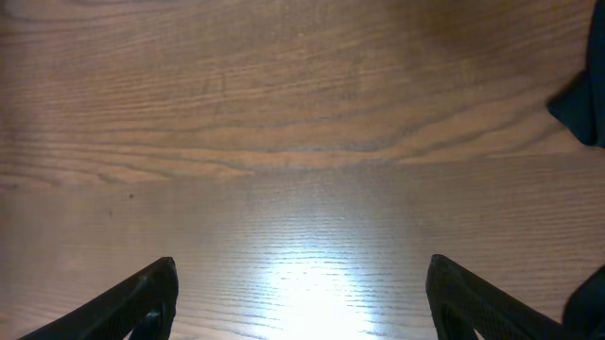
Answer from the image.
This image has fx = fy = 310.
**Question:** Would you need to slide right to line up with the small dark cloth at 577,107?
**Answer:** Yes.

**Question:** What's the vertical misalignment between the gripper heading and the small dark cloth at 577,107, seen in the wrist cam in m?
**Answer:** Up 0.016 m.

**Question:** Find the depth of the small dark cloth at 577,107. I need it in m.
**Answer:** 0.237 m.

